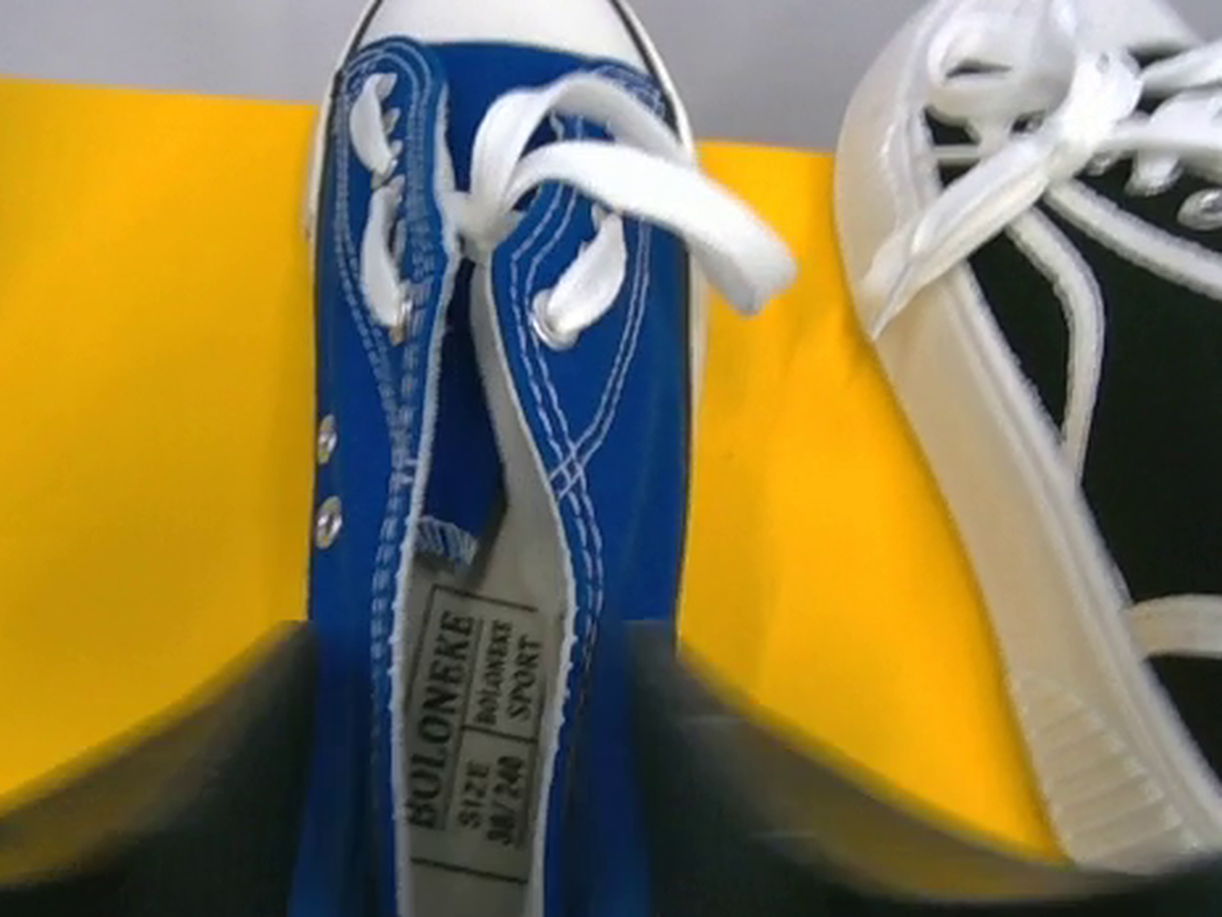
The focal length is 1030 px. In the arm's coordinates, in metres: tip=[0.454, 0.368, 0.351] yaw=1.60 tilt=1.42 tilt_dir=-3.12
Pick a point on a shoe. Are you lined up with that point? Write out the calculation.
Shoe: at (1089, 219)
Where the gripper would land if it went straight down: (470, 642)
Error right in the picture: about 0.117 m
Error up in the picture: about 0.088 m
Picture right, in the arm's axes = (cos(yaw), sin(yaw)) = (cos(1.60), sin(1.60)) = (-0.029, 1.000)
Picture up, in the arm's axes = (-sin(yaw), cos(yaw)) = (-1.000, -0.029)
Move = error right * picture right + error up * picture up = 0.117 * (-0.029, 1.000) + 0.088 * (-1.000, -0.029) = (-0.091, 0.114) m
Goal = tip + move = (0.454, 0.368) + (-0.091, 0.114) = (0.363, 0.482) m
Distance to move = sqrt((-0.091)^2 + 0.114^2) = 0.146 m
Lined up (within 0.02 m)? 0.146 >= 0.02, so no
